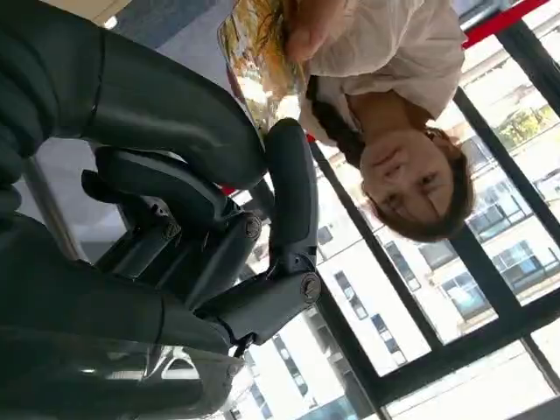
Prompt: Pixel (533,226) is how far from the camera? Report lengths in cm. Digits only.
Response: 300

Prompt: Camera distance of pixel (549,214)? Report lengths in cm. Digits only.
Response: 296

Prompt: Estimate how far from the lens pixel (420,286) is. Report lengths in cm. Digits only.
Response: 304

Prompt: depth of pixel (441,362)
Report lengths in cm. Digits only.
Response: 282

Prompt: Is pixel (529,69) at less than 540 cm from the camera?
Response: Yes

